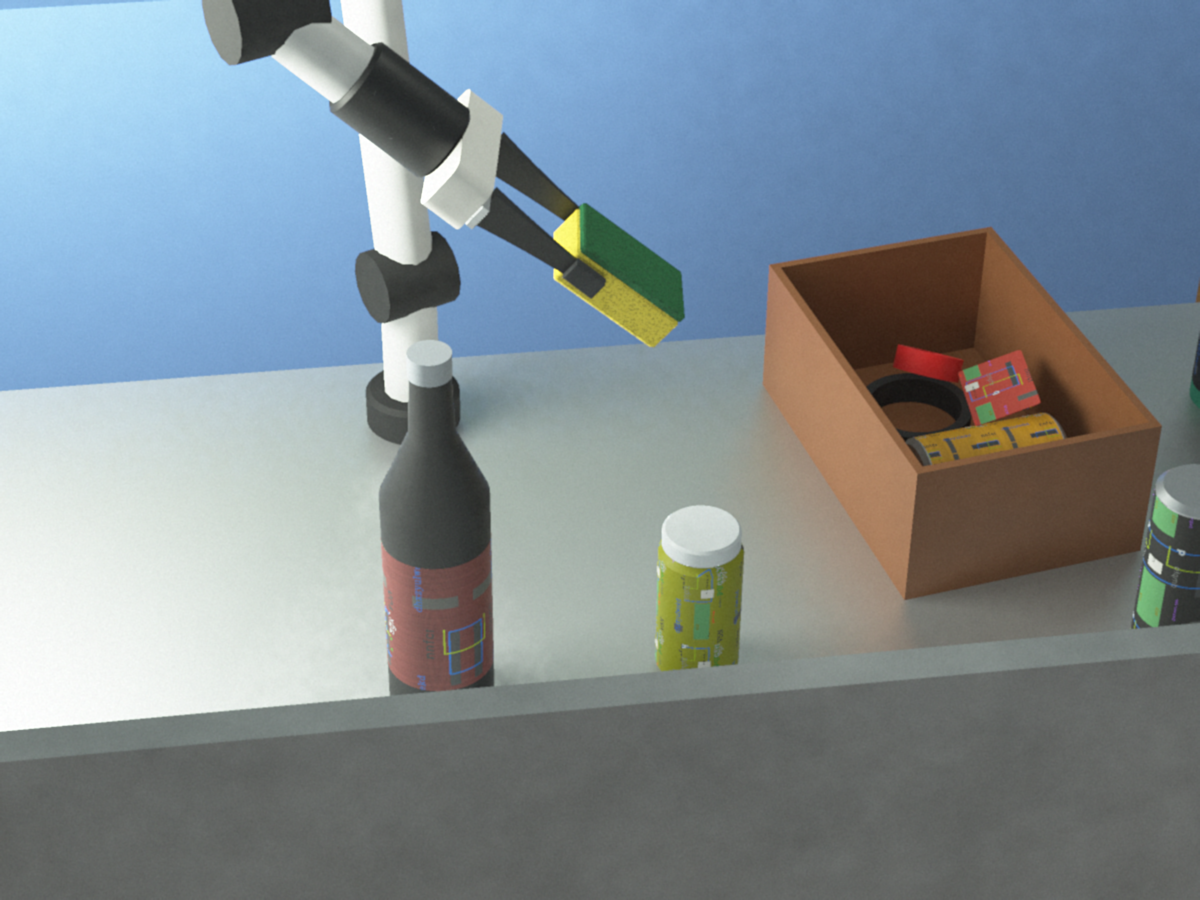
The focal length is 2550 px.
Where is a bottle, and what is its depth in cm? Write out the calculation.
Position in the image: (436, 543)
Opposite edges: (380, 519), (490, 513)
Span in pixels = √((490 − 380)² + (519 − 513)²) = 110 px
Physical span ≈ 7.4 cm
Distance from the camera = focal length × physical span / span in pixels = 2550 × 7.4 / 110 = 171.5 cm
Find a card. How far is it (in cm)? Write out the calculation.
Position in the image: (998, 388)
Opposite edges: (967, 399), (1030, 376)
Span in pixels = √((1030 − 967)² + (399 − 376)²) = 67 px
Physical span ≈ 5.3 cm
Distance from the camera = focal length × physical span / span in pixels = 2550 × 5.3 / 67 = 201.7 cm
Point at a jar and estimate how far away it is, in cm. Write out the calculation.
Position in the image: (699, 589)
Opposite edges: (657, 587), (741, 590)
Span in pixels = √((741 − 657)² + (590 − 587)²) = 84 px
Physical span ≈ 6.0 cm
Distance from the camera = focal length × physical span / span in pixels = 2550 × 6.0 / 84 = 182.1 cm
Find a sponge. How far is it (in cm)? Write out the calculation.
Position in the image: (628, 276)
Opposite edges: (556, 231), (680, 321)
Span in pixels = √((680 − 556)² + (321 − 231)²) = 153 px
Physical span ≈ 10.5 cm
Distance from the camera = focal length × physical span / span in pixels = 2550 × 10.5 / 153 = 175.0 cm
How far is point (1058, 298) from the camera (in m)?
2.66
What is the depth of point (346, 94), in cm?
164.2
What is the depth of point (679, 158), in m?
2.50
